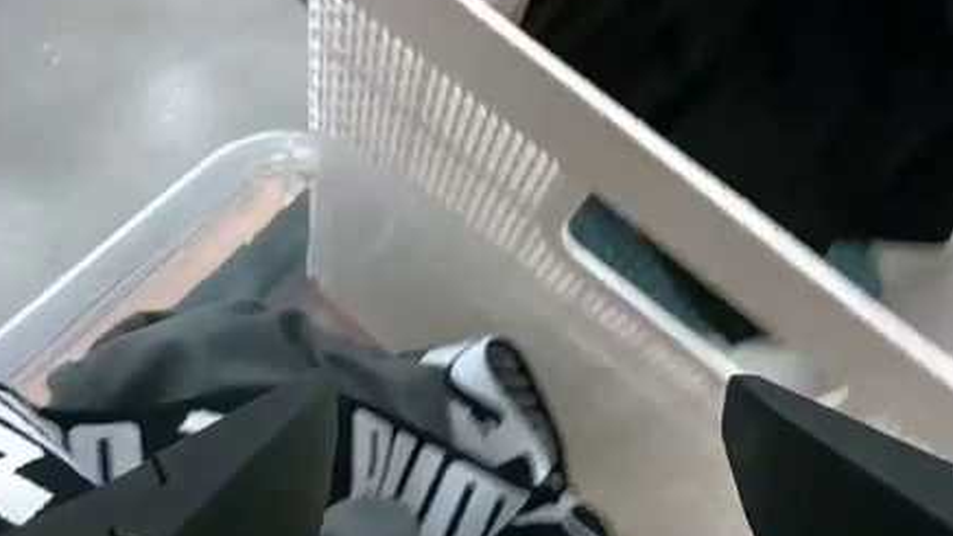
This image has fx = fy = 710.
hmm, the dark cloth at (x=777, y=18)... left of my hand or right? right
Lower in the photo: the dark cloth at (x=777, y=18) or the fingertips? the fingertips
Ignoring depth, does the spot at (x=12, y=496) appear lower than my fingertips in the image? yes
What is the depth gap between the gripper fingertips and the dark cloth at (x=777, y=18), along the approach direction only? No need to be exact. 21 cm
